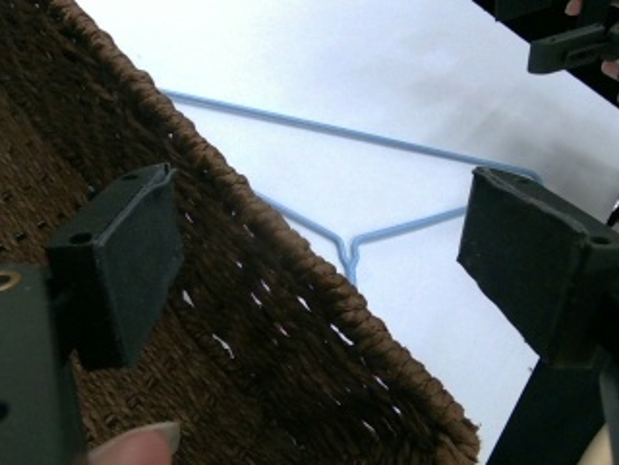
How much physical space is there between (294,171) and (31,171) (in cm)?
16.1

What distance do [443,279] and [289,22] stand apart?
276 mm

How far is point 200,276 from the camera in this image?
180 mm

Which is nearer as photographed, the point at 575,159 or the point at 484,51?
the point at 575,159

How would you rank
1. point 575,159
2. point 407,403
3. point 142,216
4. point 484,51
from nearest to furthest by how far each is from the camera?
point 142,216, point 407,403, point 575,159, point 484,51

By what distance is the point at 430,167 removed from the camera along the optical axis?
0.35m

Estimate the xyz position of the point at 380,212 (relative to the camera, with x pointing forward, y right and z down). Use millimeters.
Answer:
(304, 51, -15)

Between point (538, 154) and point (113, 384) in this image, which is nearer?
point (113, 384)

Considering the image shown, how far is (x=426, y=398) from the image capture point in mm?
111

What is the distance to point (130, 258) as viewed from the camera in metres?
0.08

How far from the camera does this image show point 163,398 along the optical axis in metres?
0.19

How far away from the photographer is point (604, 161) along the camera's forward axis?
44.1 cm

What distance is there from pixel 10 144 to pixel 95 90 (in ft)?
0.39

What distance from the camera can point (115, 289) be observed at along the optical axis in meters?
0.07

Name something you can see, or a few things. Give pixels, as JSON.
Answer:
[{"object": "table hanger", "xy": [353, 243]}]

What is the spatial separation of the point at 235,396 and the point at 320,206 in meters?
0.14

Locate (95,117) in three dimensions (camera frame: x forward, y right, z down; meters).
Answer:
(0.172, -0.090, -0.048)

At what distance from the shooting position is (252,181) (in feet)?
0.92
